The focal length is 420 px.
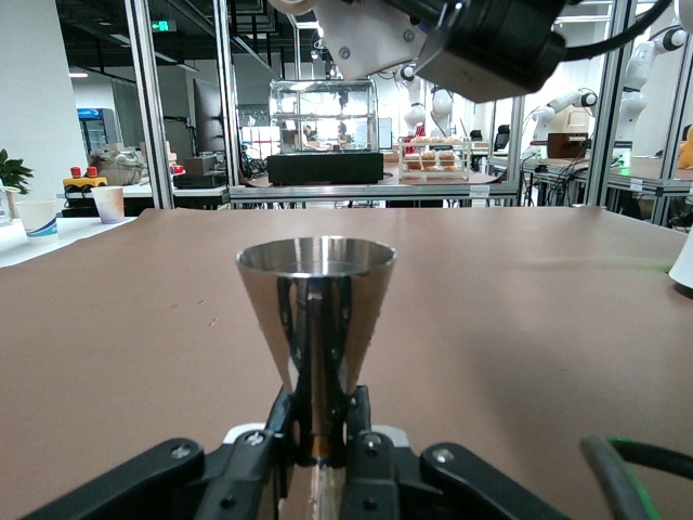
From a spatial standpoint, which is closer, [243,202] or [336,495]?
[336,495]

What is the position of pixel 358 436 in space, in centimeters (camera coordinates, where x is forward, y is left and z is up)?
(12.4, -0.3, -5.1)

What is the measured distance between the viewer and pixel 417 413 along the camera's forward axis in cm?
29.4

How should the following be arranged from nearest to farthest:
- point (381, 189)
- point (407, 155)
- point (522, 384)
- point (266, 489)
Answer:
point (266, 489), point (522, 384), point (381, 189), point (407, 155)

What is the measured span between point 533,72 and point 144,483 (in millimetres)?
223

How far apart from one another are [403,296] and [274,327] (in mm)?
410

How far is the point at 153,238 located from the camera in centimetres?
83.6

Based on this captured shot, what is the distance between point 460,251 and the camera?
2.329 ft

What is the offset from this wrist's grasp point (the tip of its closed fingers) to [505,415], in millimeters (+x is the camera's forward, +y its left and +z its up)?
(126, -118, -43)

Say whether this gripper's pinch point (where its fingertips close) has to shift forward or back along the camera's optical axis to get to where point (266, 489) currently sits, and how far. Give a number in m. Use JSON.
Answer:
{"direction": "back", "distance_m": 0.061}

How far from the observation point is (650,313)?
45.0cm

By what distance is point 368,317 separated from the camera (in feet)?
0.38

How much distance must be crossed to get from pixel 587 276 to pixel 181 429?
1.758 ft

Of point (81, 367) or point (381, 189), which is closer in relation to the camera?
point (81, 367)

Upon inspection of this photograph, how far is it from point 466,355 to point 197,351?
24.4cm

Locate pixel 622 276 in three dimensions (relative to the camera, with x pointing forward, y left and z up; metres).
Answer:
(0.569, -0.372, -0.017)

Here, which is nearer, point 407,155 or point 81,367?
point 81,367

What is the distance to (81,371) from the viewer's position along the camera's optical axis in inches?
14.00

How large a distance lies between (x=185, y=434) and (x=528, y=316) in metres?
0.35

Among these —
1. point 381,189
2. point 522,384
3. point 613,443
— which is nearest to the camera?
point 613,443

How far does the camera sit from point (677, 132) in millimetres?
1687

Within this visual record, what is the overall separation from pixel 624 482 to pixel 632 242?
2.202 ft

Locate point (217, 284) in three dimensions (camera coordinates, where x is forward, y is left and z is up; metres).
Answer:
(0.570, 0.180, -0.027)

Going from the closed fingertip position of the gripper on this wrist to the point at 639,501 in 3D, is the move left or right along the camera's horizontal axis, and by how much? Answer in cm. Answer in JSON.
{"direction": "right", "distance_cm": 14.5}

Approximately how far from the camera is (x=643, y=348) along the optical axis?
14.85 inches

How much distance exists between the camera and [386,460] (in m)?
0.11

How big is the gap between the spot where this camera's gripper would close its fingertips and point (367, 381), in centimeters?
17.5
